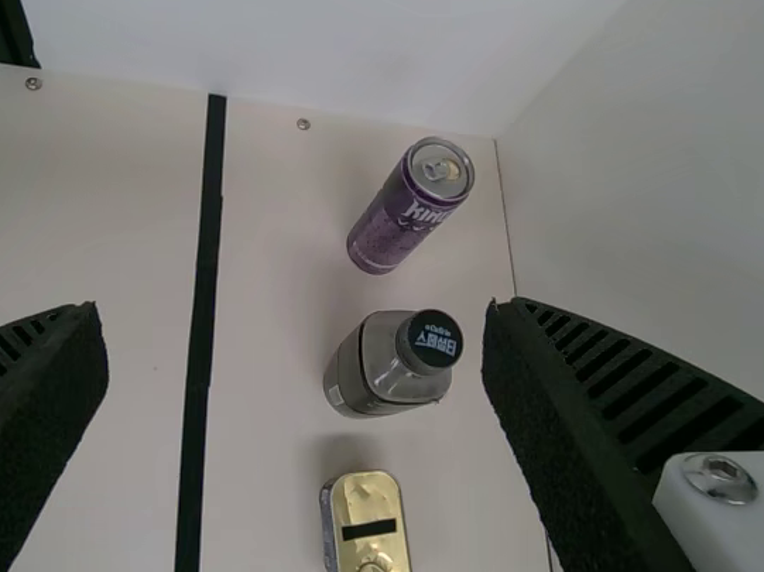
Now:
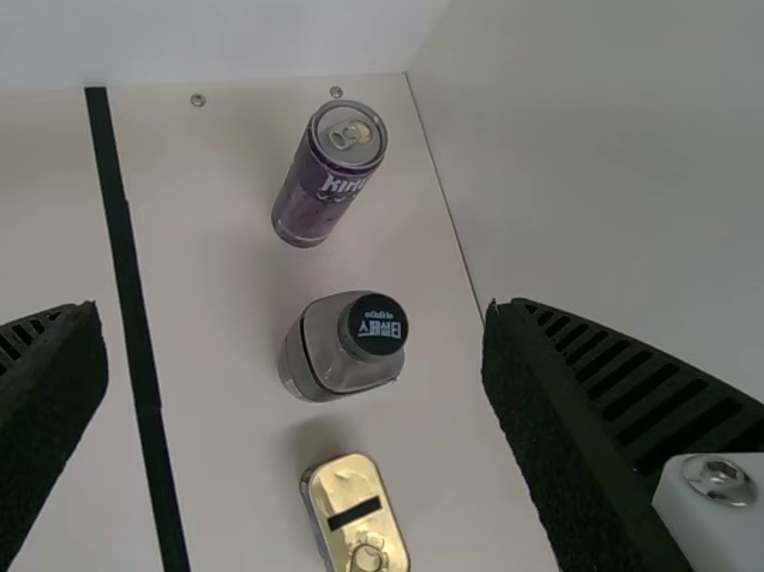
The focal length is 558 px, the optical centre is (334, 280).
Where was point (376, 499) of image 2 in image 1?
[392, 521]
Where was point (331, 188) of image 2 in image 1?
[413, 215]
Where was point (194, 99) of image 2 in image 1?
[300, 123]
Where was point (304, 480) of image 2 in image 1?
[326, 488]
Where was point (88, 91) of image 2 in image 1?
[211, 97]
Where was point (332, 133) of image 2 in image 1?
[425, 165]
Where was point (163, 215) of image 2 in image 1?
[250, 216]
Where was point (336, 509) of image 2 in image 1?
[353, 520]
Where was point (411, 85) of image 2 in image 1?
[498, 152]
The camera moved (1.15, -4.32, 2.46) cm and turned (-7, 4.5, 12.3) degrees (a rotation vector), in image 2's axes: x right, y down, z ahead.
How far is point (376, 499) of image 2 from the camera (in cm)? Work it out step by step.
Same point in image 1: (392, 521)
Lens distortion: small
Corrected for the turn = (392, 521) rotated by (7, -4.5, -12.3) degrees = (387, 431)
Parallax in y = 431 - 499 = -68 px
Pixels from centre = 431 - 280 = 151 px
Depth = (focal length * move down - pixels from centre * move ahead) / parallax = (558 * (-4.32) - 151 * 2.46) / (-68) = (-2410.56 - 371.46) / (-68) = -2782.02 / (-68) = 40.9 cm
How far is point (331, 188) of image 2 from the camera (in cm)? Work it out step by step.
Same point in image 1: (413, 215)
Lens distortion: small
Corrected for the turn = (413, 215) rotated by (7, -4.5, -12.3) degrees = (347, 135)
Parallax in y = 135 - 188 = -53 px
Pixels from centre = 135 - 280 = -145 px
Depth = (focal length * move down - pixels from centre * move ahead) / parallax = (558 * (-4.32) - (-145) * 2.46) / (-53) = (-2410.56 - (-356.7)) / (-53) = -2053.86 / (-53) = 38.8 cm
